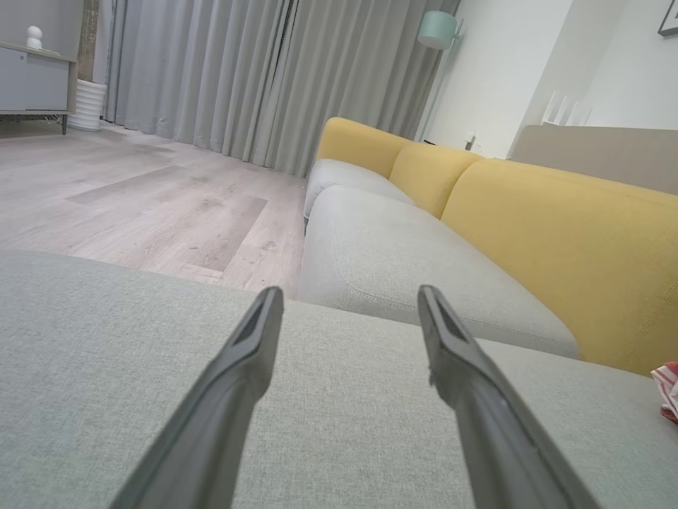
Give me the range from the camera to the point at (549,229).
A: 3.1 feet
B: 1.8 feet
A: 3.1 feet
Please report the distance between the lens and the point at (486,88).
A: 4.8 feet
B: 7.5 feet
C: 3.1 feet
B: 7.5 feet
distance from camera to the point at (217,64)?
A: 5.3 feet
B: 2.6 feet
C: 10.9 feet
C: 10.9 feet
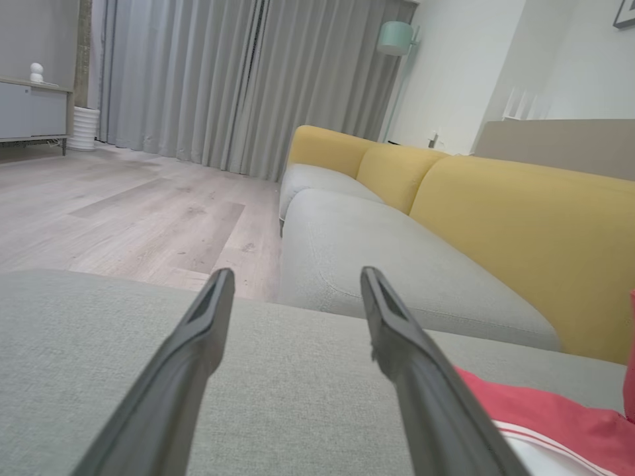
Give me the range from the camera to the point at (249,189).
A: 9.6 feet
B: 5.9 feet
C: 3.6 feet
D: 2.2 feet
A: 9.6 feet
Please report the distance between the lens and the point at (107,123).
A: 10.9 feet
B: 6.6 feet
A: 10.9 feet
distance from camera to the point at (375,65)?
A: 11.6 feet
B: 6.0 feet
A: 11.6 feet
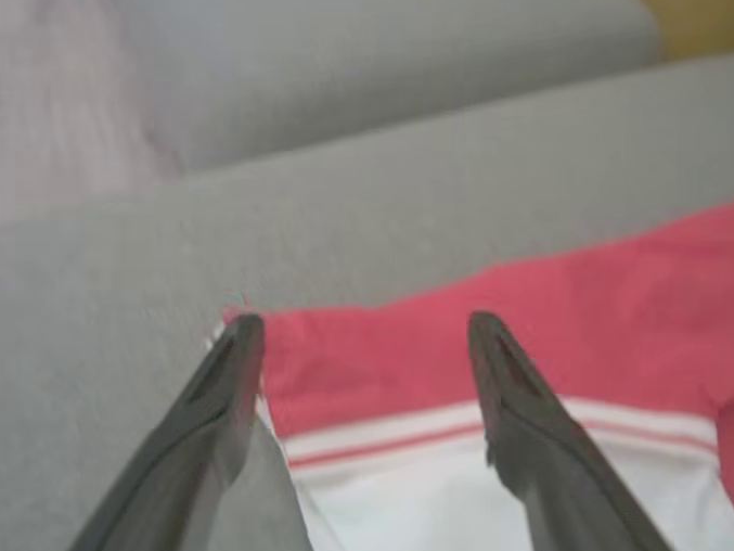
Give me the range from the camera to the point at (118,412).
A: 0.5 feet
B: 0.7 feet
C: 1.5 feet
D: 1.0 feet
B: 0.7 feet
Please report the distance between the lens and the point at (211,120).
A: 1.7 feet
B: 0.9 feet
A: 1.7 feet
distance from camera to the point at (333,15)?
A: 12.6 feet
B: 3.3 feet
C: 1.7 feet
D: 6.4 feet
C: 1.7 feet
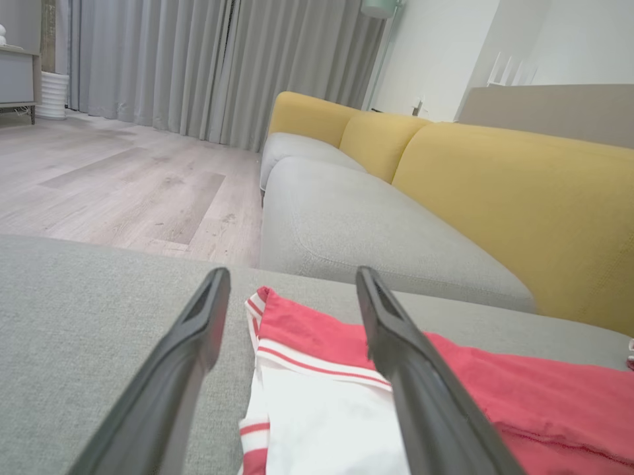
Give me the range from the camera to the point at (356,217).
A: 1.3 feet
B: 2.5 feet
B: 2.5 feet
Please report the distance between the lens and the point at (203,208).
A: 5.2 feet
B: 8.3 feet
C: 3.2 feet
A: 5.2 feet
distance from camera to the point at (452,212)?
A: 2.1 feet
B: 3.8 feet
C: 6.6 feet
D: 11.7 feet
B: 3.8 feet
